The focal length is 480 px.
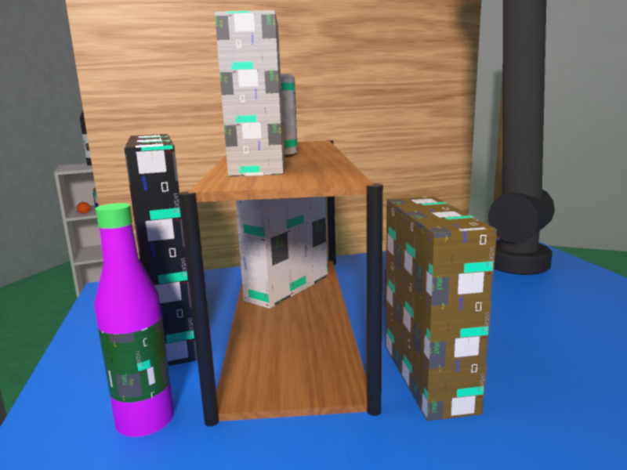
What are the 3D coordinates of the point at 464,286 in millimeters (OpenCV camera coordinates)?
(143, 49, 455)

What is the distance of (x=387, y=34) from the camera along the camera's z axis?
1171mm

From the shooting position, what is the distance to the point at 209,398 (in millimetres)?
487

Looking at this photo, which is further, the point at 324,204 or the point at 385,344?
the point at 324,204

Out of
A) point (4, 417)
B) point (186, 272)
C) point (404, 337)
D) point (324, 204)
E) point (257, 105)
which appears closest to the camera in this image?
point (257, 105)

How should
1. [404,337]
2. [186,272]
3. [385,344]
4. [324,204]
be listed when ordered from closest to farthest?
[404,337] < [186,272] < [385,344] < [324,204]

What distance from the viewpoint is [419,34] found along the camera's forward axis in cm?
118.8

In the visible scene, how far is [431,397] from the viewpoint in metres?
0.485

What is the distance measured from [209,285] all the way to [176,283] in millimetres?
288

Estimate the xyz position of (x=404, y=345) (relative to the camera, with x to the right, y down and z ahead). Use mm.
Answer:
(105, 127, 551)

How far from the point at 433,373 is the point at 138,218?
365 mm

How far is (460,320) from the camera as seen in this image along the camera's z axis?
1.526 feet

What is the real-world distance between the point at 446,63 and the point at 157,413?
108.3 centimetres

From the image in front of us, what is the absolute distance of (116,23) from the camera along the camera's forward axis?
1033 millimetres

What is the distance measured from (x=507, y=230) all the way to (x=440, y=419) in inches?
18.87

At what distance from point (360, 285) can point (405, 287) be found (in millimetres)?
319

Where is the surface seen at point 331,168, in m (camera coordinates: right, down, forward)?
(0.021, -0.076, 0.550)

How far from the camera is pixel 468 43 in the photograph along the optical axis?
1.223 meters

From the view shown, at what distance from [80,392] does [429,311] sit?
0.412 m

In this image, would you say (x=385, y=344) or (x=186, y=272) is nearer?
(x=186, y=272)

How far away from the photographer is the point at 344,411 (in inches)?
20.04

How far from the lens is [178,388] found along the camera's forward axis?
56.4 centimetres

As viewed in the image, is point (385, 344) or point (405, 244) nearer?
point (405, 244)
